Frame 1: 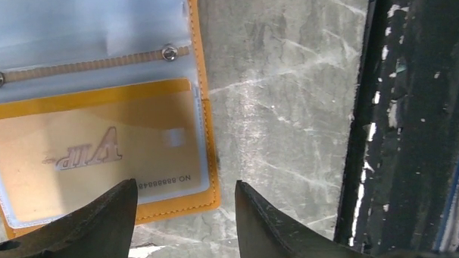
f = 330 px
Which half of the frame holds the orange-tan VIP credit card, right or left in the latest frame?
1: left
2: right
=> 1
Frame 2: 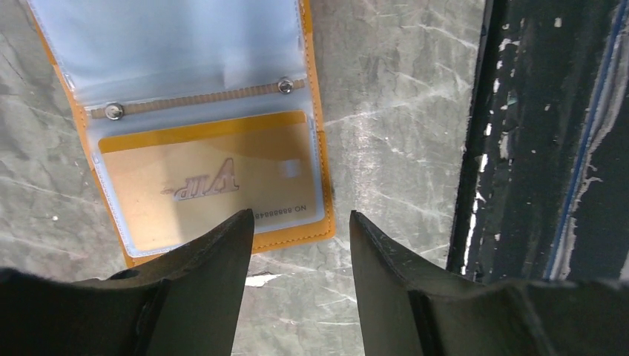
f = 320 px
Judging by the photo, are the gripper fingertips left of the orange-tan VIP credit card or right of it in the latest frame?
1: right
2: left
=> 1
